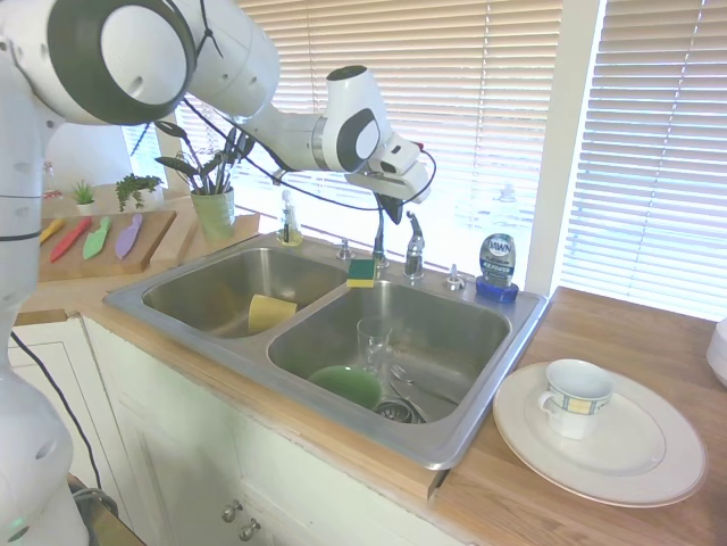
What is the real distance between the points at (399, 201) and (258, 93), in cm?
44.6
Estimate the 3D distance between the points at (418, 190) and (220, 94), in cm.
40.7
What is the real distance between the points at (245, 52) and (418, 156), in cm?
38.4
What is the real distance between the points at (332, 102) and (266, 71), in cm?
20.3
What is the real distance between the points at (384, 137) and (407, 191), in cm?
10.8
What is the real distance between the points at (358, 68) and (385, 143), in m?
0.131
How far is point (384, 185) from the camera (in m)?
0.853
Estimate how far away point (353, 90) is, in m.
0.688
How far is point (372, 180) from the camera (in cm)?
86.7
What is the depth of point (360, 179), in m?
0.892
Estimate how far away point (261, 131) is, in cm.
67.4
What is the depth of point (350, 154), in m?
0.679
